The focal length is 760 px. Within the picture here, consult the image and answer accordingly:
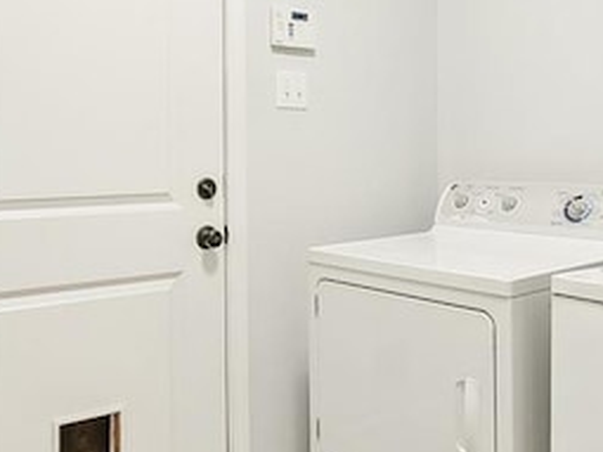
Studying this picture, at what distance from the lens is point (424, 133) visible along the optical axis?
107 inches

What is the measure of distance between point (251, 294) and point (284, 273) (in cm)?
13

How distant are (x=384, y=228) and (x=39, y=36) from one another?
4.26ft

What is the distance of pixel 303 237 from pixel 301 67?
1.77 feet

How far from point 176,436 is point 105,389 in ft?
0.88

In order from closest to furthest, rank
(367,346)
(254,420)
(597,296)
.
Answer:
(597,296) → (367,346) → (254,420)

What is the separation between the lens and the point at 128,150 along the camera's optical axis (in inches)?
80.2

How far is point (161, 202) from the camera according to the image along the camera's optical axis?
2.12 meters

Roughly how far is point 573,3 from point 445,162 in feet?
2.38

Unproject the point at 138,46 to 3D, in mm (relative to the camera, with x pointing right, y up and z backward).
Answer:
(-439, 488, -2030)

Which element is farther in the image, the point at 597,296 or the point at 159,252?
the point at 159,252

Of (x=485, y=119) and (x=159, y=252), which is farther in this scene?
(x=485, y=119)

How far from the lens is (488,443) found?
1.65m

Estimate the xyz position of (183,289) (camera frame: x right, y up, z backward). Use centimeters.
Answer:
(-33, -17, -218)

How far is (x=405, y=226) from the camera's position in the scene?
8.87ft

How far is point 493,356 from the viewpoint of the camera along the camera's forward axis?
5.35ft

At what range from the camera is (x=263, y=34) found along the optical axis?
2.26 meters

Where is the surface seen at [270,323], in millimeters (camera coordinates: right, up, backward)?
(-92, -290, -2361)

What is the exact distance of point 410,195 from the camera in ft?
8.85

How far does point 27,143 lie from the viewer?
1.88 m

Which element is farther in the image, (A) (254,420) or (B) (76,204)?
(A) (254,420)

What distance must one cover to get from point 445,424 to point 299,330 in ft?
2.54

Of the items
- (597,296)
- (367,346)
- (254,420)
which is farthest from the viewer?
(254,420)
